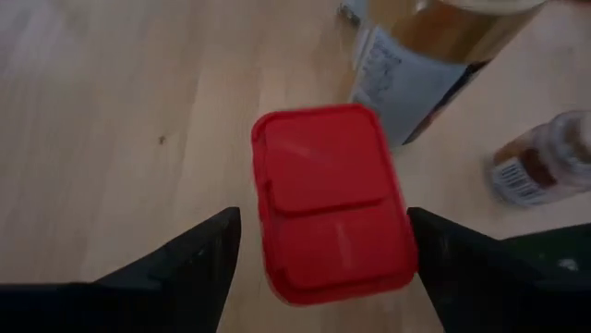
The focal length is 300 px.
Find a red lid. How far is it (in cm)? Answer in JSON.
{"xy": [339, 250], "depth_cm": 9.0}
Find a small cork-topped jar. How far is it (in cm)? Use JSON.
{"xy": [540, 170], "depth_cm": 16.0}
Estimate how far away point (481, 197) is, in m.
0.188
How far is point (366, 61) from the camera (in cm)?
13.8
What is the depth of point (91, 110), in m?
0.193
